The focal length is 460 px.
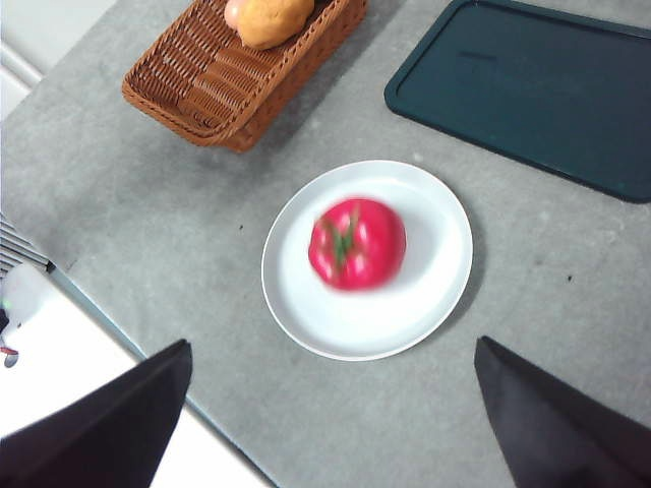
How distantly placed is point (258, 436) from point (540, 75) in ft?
1.327

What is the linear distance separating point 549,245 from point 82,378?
1.444 ft

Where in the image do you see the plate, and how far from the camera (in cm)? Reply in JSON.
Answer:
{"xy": [427, 296], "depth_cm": 37.2}

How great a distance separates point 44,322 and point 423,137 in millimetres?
440

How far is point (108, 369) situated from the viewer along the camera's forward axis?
1.449ft

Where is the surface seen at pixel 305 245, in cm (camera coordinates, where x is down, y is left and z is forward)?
(0.3, 2.6, 43.0)

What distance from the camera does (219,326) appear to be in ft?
1.398

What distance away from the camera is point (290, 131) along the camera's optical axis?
502 mm

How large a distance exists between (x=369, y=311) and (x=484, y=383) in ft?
0.883

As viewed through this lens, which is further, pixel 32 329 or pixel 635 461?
pixel 32 329

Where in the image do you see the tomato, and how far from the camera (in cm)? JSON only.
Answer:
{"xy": [356, 245], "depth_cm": 34.6}

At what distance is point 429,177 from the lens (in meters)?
0.401

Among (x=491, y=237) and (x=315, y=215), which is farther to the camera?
(x=315, y=215)

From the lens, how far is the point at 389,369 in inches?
14.20

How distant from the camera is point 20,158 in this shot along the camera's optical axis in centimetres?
64.1

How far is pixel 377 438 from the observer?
1.122 ft

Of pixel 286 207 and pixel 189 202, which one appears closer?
pixel 286 207

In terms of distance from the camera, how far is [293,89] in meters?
0.511

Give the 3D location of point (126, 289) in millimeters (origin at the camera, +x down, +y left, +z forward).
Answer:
(49, 215, 479)
